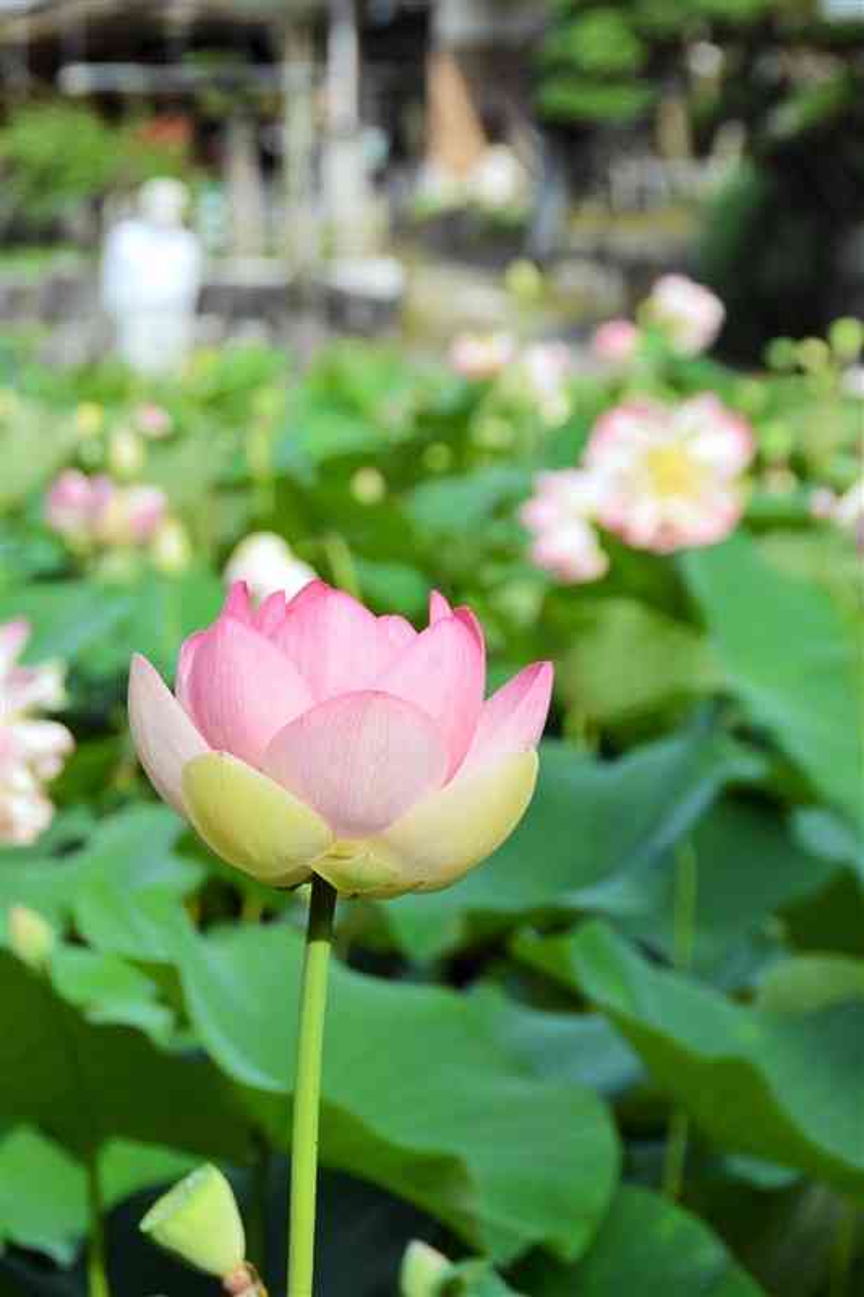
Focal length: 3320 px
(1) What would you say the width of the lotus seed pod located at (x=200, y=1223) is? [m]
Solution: 0.04
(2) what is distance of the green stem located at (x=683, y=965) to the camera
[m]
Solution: 2.44
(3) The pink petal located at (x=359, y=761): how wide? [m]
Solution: 0.07
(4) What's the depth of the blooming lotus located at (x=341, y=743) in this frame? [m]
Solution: 1.34
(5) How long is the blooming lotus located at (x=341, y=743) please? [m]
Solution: 0.17
